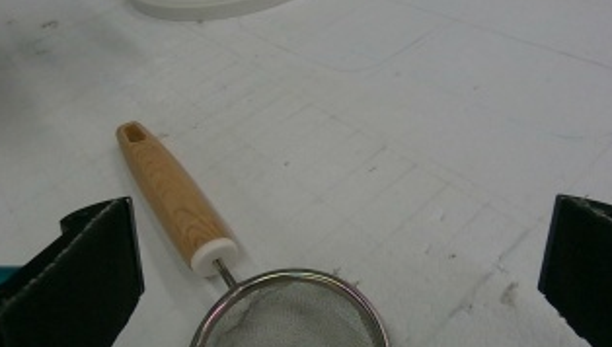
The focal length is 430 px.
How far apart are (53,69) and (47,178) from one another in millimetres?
138

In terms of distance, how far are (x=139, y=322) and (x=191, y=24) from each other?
0.266 m

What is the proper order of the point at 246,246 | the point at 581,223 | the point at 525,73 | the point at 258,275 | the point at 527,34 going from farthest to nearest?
the point at 527,34 → the point at 525,73 → the point at 246,246 → the point at 258,275 → the point at 581,223

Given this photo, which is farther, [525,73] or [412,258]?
[525,73]

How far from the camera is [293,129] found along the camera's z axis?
0.238 m

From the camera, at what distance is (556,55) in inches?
10.08

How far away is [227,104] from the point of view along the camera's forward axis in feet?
0.865

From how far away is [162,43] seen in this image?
335 mm

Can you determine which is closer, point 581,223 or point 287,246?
point 581,223

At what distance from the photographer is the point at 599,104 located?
0.221 metres

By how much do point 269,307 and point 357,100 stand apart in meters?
0.136

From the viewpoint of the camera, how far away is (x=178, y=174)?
19.9 centimetres

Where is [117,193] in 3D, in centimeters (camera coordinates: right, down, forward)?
(-9.9, 1.1, 21.8)

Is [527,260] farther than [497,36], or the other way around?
[497,36]

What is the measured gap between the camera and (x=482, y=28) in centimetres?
28.9

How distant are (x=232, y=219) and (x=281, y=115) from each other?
0.256ft

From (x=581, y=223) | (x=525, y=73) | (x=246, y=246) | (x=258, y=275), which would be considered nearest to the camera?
(x=581, y=223)

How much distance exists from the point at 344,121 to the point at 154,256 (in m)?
0.121

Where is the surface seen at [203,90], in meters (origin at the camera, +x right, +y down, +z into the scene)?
(-0.067, -0.054, 0.279)

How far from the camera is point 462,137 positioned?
8.52 inches

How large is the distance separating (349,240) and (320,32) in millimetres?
188

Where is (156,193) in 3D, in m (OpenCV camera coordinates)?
(-0.068, 0.009, 0.191)

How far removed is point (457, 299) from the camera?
0.155 meters
